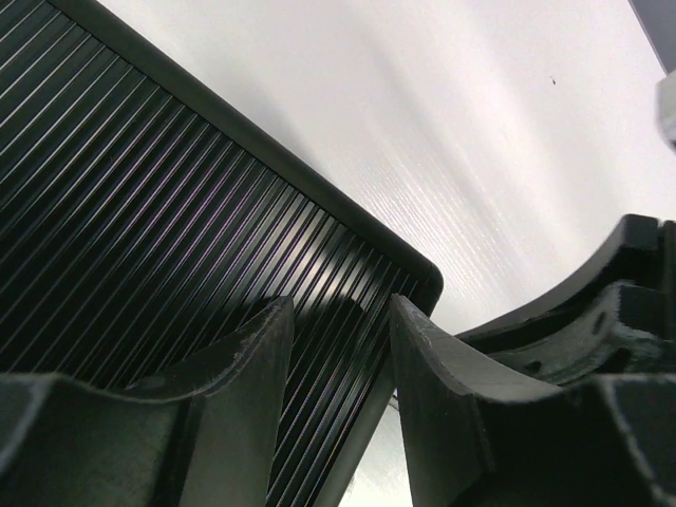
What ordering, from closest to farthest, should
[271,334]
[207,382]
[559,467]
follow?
[559,467]
[207,382]
[271,334]

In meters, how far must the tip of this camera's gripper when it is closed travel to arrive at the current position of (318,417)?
0.045

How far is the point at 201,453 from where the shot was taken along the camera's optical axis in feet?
0.209

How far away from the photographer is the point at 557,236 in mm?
302

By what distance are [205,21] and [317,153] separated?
0.086 metres

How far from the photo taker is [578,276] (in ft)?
0.504

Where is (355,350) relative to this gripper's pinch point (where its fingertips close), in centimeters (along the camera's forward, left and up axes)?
(1.7, -0.7, -2.0)

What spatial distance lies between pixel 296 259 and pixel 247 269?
0.063 ft

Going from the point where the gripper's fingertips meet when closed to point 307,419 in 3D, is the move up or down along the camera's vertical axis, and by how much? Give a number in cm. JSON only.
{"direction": "down", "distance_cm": 4.4}

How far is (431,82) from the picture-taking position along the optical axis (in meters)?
0.265

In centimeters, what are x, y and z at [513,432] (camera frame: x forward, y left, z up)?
(5.0, -2.1, -2.1)

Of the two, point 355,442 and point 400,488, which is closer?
point 355,442

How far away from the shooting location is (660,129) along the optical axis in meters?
0.372

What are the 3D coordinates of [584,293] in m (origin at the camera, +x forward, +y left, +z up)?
(0.144, -0.085, -0.013)

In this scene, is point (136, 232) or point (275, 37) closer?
point (136, 232)

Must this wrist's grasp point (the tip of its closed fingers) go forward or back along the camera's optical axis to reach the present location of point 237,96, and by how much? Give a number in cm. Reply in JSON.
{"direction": "forward", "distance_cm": 6.2}

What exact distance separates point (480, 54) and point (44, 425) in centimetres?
31.9

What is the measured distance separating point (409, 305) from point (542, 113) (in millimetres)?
250

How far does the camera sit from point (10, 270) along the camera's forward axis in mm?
129

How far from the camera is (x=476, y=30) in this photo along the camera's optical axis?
0.938 ft

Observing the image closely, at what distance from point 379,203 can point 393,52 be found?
0.319ft

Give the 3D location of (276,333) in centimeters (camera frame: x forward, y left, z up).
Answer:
(13.1, 2.1, -2.4)

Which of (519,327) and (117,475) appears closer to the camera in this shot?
(117,475)

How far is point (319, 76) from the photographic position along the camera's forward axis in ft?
0.761

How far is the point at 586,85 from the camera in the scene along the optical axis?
33.3 cm

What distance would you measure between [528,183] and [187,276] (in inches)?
9.70

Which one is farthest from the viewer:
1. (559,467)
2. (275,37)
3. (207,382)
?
(275,37)
